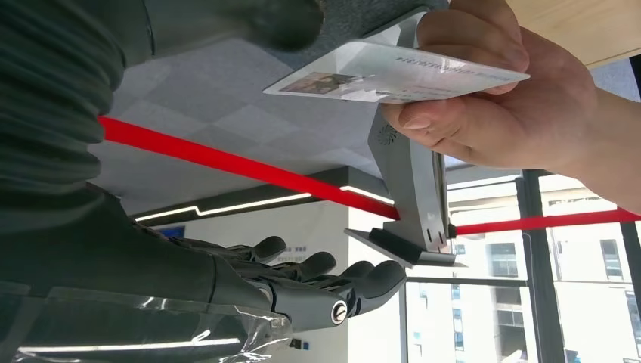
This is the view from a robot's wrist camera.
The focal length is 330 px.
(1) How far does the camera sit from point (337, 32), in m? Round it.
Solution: Somewhere near 1.55 meters.
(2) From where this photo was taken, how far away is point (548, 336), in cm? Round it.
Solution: 267 centimeters, roughly.
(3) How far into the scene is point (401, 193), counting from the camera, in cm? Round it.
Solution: Around 126 centimeters.
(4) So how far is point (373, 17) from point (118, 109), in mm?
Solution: My estimate is 2139 millimeters.
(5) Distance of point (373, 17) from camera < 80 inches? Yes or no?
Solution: Yes.
